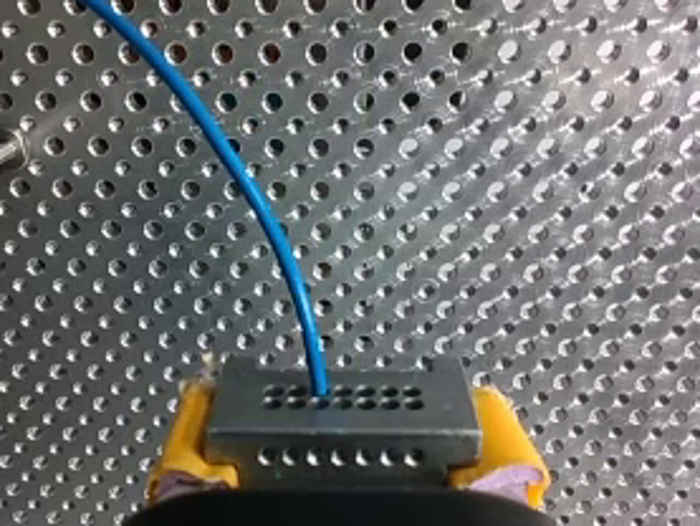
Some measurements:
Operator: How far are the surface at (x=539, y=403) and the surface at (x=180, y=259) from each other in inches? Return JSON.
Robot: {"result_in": 7.7}
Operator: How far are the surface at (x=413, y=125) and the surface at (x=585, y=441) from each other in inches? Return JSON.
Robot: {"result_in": 7.5}
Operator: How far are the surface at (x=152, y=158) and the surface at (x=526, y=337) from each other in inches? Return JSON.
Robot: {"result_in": 7.8}
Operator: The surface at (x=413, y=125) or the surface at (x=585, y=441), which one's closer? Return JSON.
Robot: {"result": "surface at (x=413, y=125)"}
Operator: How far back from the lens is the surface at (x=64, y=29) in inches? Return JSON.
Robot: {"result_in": 12.8}
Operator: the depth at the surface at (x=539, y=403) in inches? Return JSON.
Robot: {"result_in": 15.4}
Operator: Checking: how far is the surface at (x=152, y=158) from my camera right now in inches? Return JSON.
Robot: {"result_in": 13.6}
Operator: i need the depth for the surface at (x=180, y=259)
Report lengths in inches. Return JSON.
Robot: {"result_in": 14.4}
